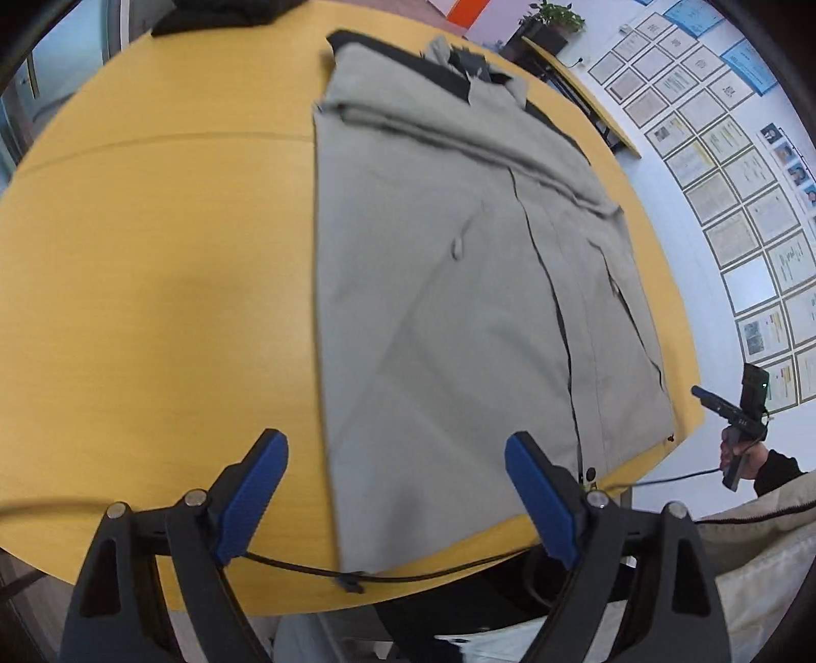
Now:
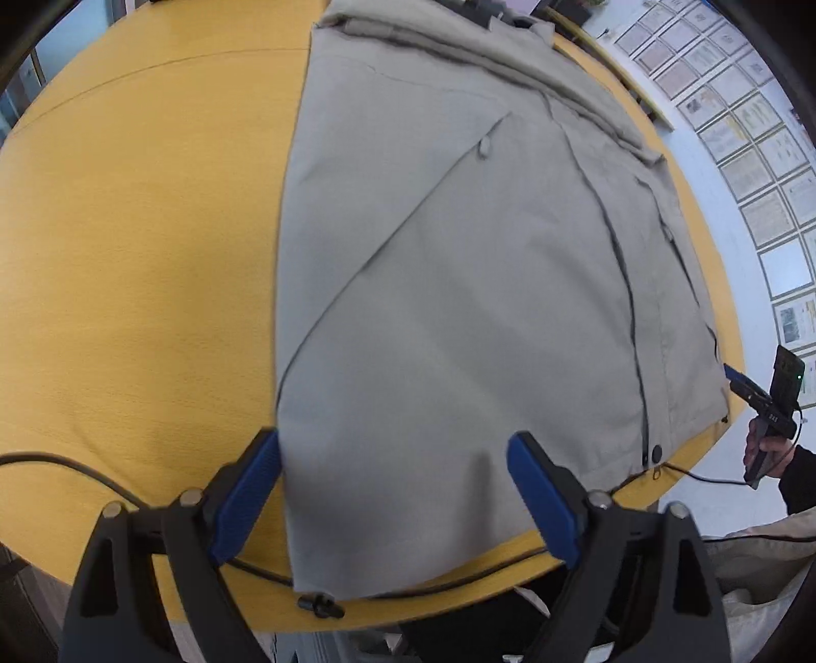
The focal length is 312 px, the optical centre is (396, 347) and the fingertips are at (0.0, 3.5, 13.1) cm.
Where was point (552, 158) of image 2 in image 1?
[513, 242]
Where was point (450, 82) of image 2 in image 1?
[432, 176]
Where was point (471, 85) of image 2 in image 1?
[450, 175]
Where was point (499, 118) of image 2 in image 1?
[470, 215]
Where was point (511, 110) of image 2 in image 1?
[481, 198]
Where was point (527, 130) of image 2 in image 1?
[493, 218]
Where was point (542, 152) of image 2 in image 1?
[505, 239]
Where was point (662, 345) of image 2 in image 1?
[598, 391]
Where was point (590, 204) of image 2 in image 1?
[541, 281]
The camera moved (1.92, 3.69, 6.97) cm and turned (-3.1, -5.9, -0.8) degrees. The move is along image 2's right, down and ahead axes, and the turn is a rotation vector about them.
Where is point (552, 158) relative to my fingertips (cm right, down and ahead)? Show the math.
Match in image 1: (513, 242)
Lens distortion: too large to triangulate
Depth by eye ≈ 19.1 cm
Right of the camera ≈ 12.3 cm
Down from the camera ≈ -15.0 cm
From the fingertips = (right, down, depth) - fingertips = (12.3, -15.0, 19.1) - (0.0, 3.5, 13.1) = (12.3, -18.5, 6.0) cm
Between the fingers? no
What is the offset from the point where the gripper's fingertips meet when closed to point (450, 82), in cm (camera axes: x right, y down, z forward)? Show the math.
Match in image 1: (432, 176)
Lens distortion: too large to triangulate
Depth by eye ≈ 17.9 cm
Right of the camera ≈ 4.2 cm
Down from the camera ≈ -21.1 cm
From the fingertips = (right, down, depth) - fingertips = (4.2, -21.1, 17.9) - (0.0, 3.5, 13.1) = (4.2, -24.6, 4.8) cm
Between the fingers? no
